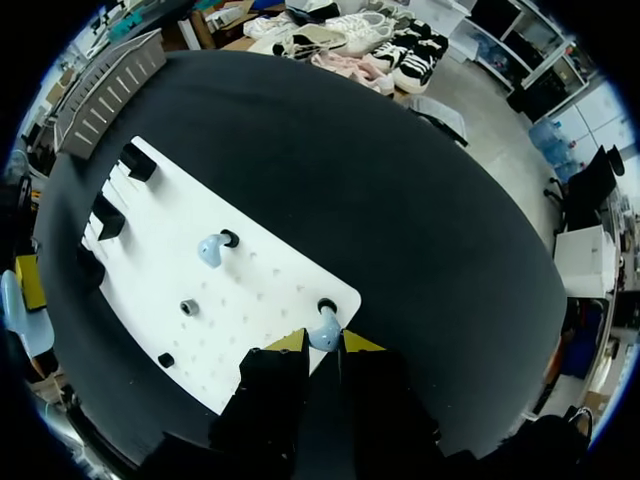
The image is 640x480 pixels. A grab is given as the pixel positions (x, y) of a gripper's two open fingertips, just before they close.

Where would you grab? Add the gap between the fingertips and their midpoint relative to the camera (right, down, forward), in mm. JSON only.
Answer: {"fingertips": [[225, 199], [225, 300]], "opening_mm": 69, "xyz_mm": [-67, -2, 130]}

